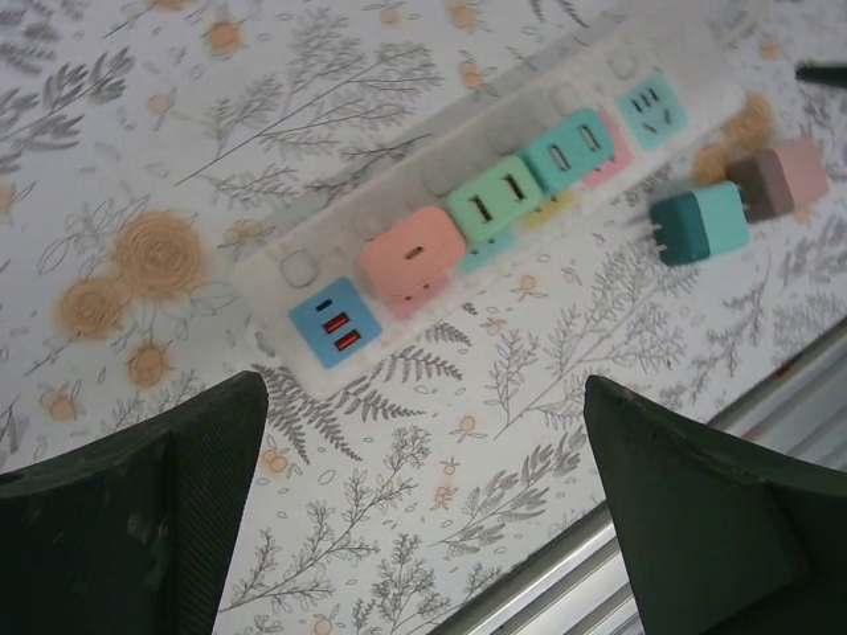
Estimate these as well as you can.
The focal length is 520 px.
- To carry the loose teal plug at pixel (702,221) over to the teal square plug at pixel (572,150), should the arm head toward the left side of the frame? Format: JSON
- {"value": "yes"}
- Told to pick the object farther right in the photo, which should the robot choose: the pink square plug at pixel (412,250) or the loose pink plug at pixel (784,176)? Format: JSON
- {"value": "the loose pink plug"}
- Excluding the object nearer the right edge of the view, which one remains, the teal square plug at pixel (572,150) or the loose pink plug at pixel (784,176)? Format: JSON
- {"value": "the teal square plug"}
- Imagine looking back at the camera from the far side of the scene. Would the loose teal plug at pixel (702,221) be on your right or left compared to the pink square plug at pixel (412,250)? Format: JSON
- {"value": "left"}
